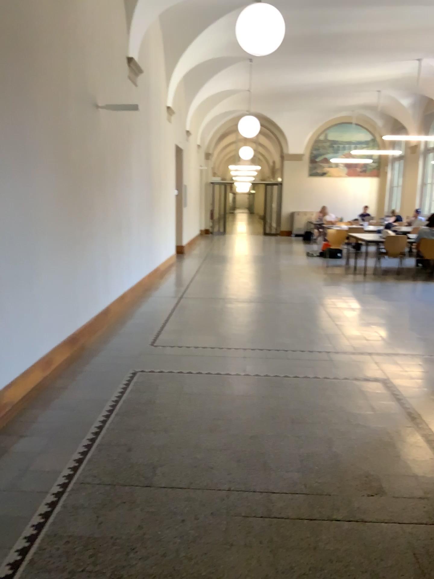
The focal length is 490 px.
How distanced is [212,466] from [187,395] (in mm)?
974

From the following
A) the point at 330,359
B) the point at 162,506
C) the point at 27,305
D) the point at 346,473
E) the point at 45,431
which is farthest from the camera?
the point at 330,359

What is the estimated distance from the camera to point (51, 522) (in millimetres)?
2217

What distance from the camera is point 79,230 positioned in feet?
15.0

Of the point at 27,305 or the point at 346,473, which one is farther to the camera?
the point at 27,305

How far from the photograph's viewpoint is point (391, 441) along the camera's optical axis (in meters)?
2.99

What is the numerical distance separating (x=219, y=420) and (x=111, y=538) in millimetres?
1235

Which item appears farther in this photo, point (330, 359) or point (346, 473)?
point (330, 359)

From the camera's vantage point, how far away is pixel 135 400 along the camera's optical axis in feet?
11.6

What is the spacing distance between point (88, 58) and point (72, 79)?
0.57 metres

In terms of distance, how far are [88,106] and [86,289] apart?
5.85 feet

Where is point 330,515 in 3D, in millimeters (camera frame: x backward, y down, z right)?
(-2295, 1095, 537)

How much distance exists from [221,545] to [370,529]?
69 cm

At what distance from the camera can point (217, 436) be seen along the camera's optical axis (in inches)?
119

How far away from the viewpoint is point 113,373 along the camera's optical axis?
404 cm

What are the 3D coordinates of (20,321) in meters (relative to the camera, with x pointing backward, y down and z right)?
(-3.36, 0.26, -1.35)

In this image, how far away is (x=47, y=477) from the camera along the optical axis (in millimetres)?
2547

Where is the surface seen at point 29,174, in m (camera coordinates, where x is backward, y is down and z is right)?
(-3.45, -0.77, -1.32)

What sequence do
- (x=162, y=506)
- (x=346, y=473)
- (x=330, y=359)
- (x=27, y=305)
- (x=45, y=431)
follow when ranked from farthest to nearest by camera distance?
(x=330, y=359) > (x=27, y=305) > (x=45, y=431) > (x=346, y=473) > (x=162, y=506)

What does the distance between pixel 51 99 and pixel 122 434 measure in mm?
2632

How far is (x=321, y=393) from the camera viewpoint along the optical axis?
3.72m

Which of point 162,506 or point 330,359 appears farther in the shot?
point 330,359

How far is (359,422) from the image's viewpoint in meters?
3.24
